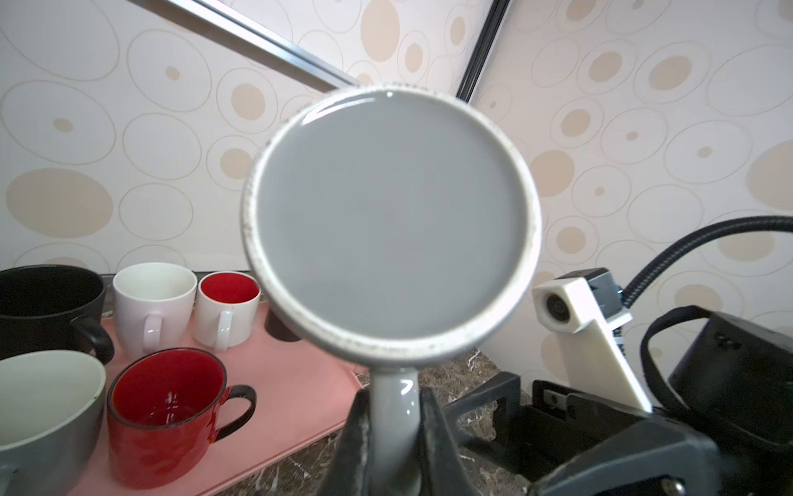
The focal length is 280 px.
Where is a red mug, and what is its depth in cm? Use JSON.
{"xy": [169, 393], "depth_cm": 29.9}
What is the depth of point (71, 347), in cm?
27.6
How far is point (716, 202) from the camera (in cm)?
48.3
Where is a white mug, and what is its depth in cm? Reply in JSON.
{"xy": [153, 286], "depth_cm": 36.7}
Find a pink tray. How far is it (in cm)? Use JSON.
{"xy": [307, 386], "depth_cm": 41.8}
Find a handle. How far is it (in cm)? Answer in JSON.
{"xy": [84, 323], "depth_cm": 27.4}
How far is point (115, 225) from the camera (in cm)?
47.1
